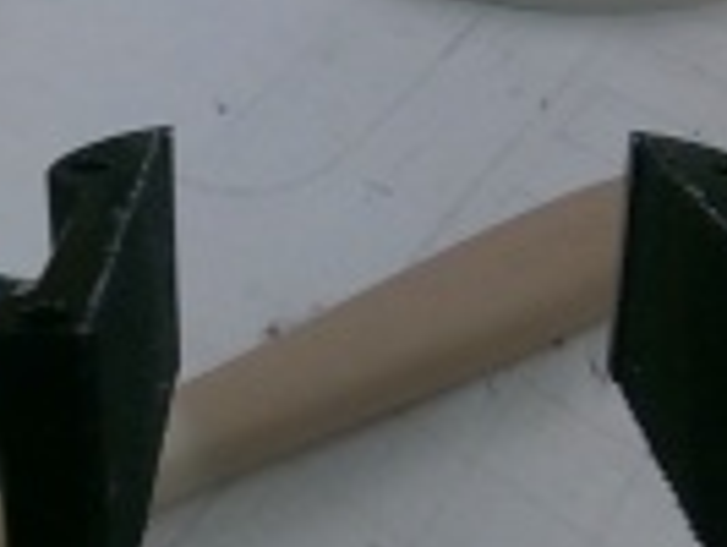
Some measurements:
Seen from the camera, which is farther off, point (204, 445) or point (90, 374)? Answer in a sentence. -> My answer is point (204, 445).
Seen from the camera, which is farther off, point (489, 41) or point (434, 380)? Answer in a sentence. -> My answer is point (489, 41).
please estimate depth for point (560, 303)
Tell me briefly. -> Estimated at 215 millimetres.
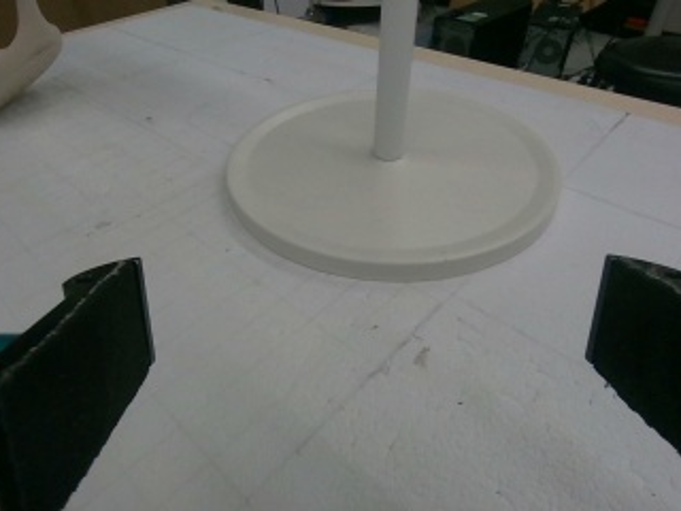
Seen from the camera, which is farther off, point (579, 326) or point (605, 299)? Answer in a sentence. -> My answer is point (579, 326).
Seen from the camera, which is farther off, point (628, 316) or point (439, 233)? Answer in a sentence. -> My answer is point (439, 233).
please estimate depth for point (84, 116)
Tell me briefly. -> Estimated at 385 millimetres.
